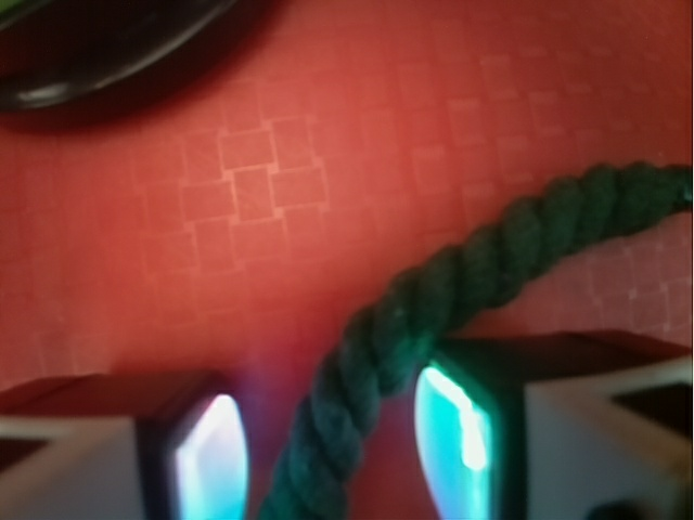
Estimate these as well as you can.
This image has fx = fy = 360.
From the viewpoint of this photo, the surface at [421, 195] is 2.6 in away.
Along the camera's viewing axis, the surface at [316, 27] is 2.6 in out.
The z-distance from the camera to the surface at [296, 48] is 2.6 in.
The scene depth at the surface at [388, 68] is 2.6 in.
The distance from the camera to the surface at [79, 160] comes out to 2.5 in.
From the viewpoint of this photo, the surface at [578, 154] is 2.6 in away.
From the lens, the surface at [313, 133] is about 2.6 in away.
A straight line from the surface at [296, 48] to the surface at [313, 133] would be 0.7 in long.
